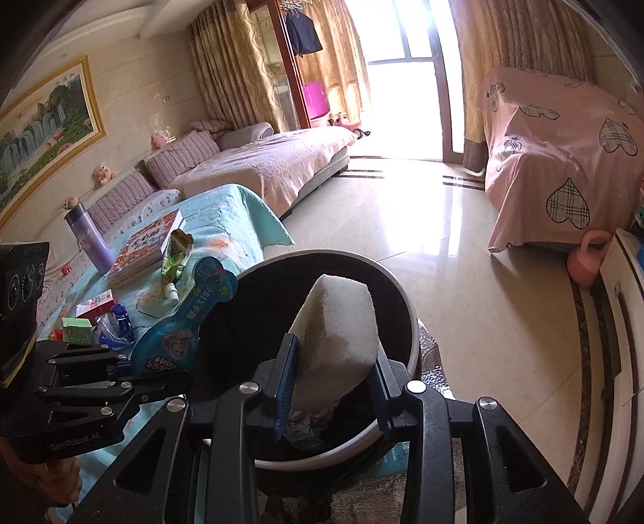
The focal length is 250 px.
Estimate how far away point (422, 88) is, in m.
2.226
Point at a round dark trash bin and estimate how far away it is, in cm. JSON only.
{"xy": [242, 331], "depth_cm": 26.0}
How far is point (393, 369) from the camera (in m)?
0.092
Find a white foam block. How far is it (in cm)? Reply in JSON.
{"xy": [334, 326], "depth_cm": 10.0}
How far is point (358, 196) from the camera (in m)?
1.505
